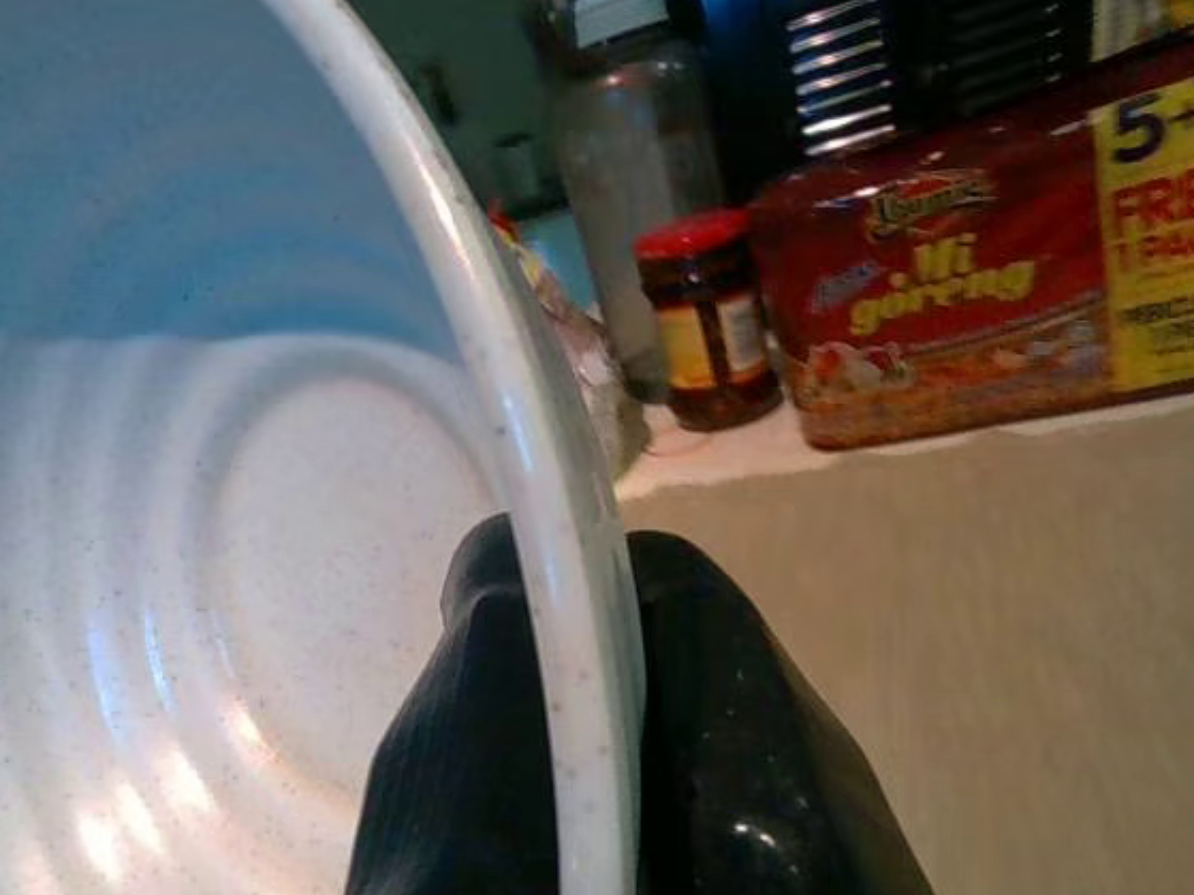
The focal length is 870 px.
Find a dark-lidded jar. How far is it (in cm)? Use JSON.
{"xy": [699, 280], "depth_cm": 43.6}
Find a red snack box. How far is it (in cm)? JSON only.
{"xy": [994, 270], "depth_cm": 34.2}
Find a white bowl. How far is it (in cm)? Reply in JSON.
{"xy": [195, 366], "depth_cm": 14.2}
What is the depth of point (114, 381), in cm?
14.6
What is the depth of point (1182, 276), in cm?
32.3
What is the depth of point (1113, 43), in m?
0.435
